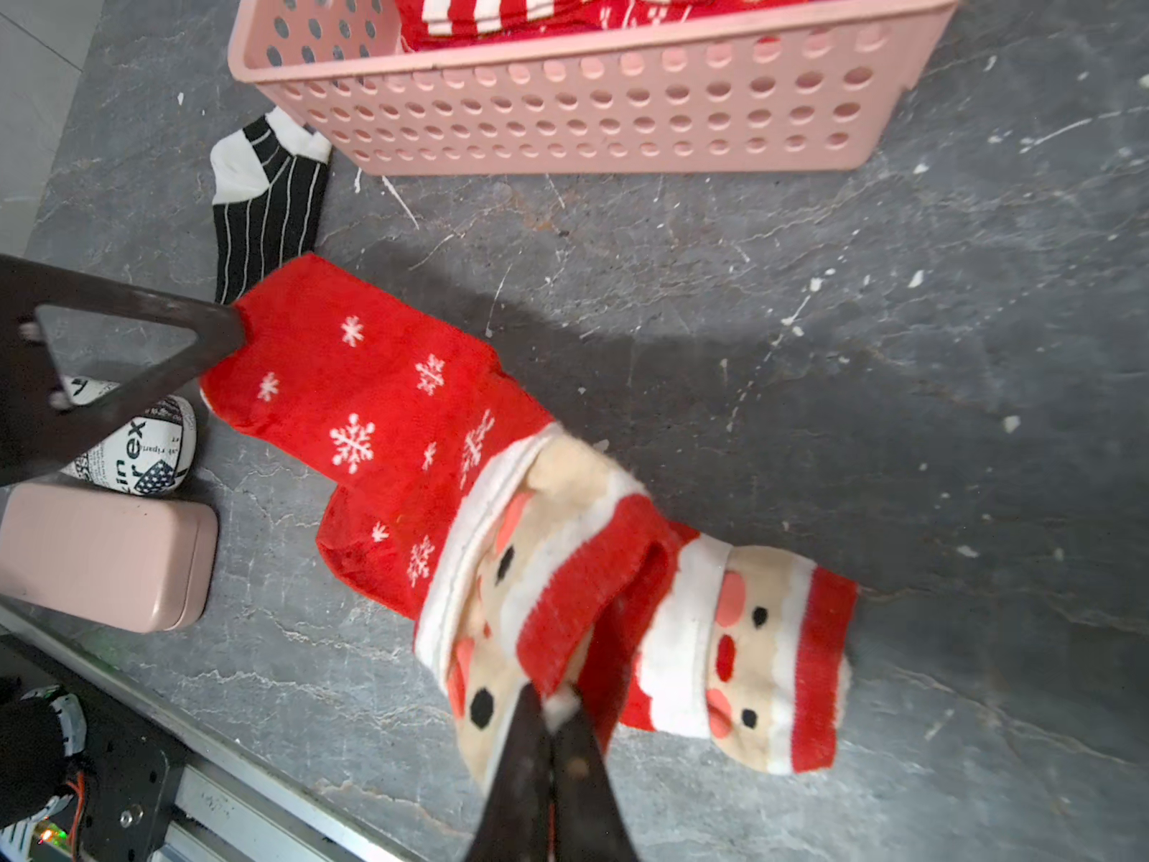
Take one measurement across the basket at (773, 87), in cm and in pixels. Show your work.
Real size ≈ 27.0 cm
Edges: (258, 87), (910, 87)
Size in pixels = 910 - 258 = 652 px
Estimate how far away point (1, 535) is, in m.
0.31
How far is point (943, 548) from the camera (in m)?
0.18
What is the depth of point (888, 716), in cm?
18.0
